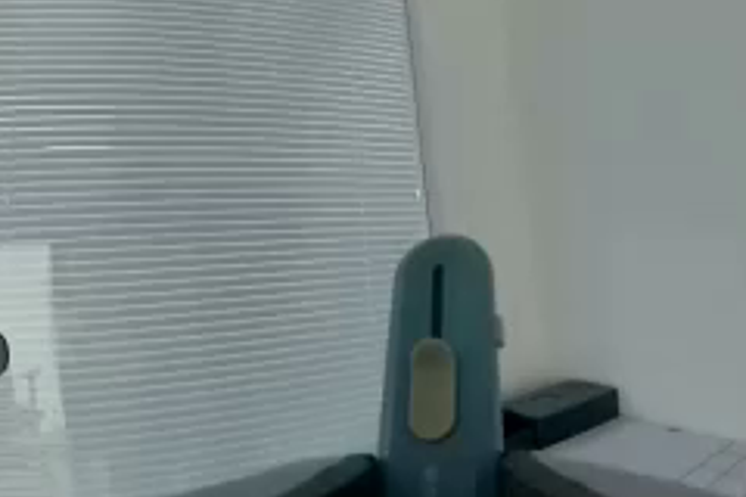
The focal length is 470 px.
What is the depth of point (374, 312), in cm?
103.4
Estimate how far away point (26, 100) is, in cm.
74.2
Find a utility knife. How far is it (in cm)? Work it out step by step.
Position in the image: (439, 380)
Endpoints: (380, 442), (501, 445)
Size in pixels = sqrt((501 - 380)^2 + (445 - 442)^2) = 121 px
True size ≈ 2.8 cm
Depth = focal length * true size / size in pixels = 470 * 2.8 / 121 = 10.9 cm
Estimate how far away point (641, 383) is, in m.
0.924
